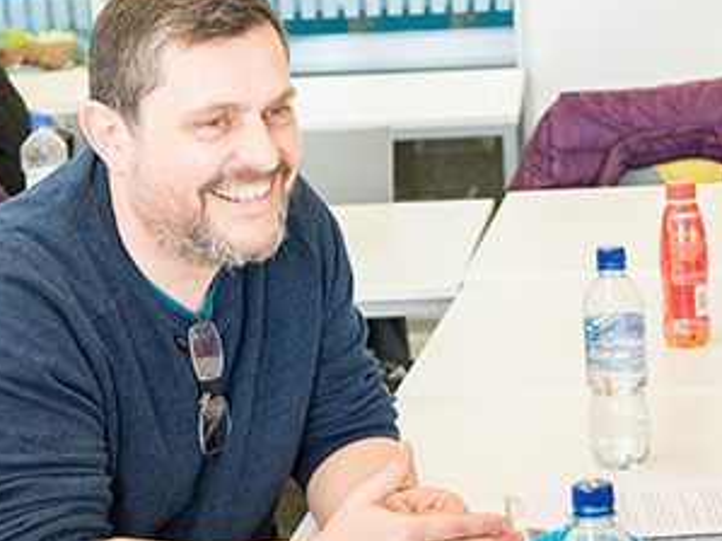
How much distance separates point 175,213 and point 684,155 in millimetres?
3217

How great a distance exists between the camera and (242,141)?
6.44ft

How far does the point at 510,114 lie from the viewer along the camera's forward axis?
5.61m

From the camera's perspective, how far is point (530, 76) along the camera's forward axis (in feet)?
21.6

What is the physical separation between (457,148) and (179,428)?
175 inches

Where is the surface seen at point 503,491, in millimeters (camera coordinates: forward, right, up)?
(2155, 160, -248)

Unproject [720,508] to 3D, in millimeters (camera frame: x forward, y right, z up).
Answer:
(2009, 378, -250)

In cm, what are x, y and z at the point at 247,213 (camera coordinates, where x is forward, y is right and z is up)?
(195, -11, 6)

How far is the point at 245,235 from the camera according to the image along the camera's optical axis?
196cm

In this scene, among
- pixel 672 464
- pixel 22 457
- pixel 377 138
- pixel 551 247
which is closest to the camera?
pixel 22 457

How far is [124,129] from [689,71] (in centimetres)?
475

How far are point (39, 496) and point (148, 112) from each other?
41 cm

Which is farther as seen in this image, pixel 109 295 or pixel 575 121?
pixel 575 121

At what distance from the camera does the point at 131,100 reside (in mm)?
1964

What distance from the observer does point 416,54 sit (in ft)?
22.3

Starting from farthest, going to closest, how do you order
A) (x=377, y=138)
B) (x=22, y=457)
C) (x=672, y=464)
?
1. (x=377, y=138)
2. (x=672, y=464)
3. (x=22, y=457)

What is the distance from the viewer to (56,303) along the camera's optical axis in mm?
1856

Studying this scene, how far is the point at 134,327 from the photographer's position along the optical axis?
193 cm

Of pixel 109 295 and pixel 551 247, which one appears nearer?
pixel 109 295

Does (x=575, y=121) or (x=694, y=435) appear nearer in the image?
(x=694, y=435)

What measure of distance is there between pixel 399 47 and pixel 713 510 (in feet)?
16.2

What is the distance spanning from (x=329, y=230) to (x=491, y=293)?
3.77ft

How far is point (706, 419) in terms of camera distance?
2406 mm
